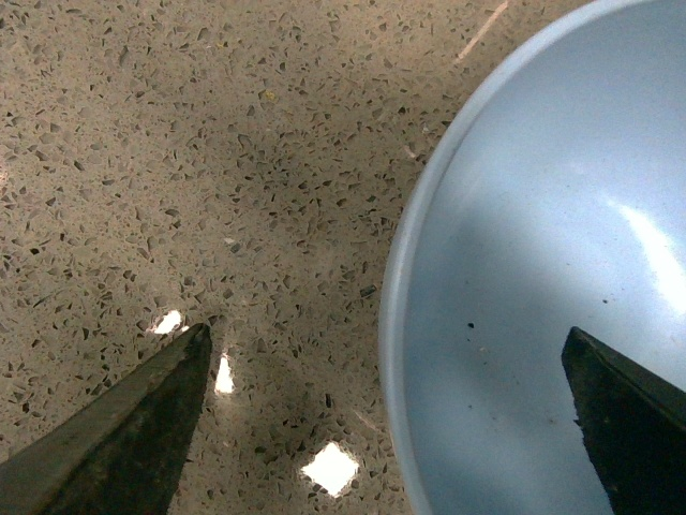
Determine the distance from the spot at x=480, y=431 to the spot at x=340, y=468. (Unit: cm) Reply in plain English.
roughly 4.1 cm
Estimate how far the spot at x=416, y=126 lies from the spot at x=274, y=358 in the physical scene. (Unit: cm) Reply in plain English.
About 7.8 cm apart.
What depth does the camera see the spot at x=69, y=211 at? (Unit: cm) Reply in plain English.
I'd estimate 10.6 cm.
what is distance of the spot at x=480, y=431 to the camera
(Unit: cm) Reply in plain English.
About 12.1 cm.
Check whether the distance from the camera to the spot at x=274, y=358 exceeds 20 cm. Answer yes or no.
No.
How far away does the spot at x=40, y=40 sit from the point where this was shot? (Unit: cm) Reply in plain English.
I'd estimate 10.7 cm.
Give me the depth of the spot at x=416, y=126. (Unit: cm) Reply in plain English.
12.6 cm or so.
